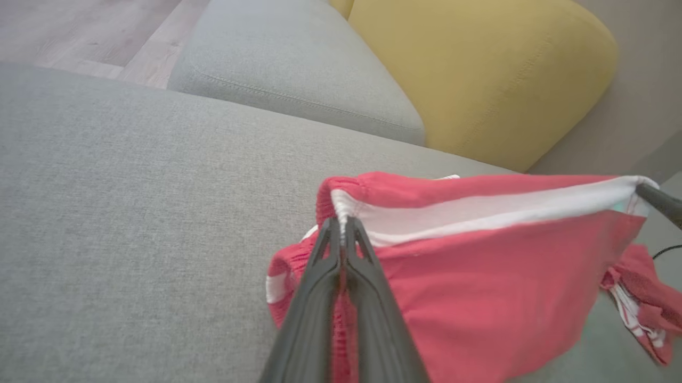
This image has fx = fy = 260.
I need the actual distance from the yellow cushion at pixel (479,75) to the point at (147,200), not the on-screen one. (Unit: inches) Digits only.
26.0

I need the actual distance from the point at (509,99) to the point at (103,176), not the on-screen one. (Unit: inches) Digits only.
26.5

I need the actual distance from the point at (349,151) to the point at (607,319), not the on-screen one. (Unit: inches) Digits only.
14.8

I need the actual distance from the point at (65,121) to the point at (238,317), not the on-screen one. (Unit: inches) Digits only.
9.2

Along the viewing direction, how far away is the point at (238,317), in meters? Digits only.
0.157

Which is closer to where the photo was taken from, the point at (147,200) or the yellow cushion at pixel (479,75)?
point at (147,200)

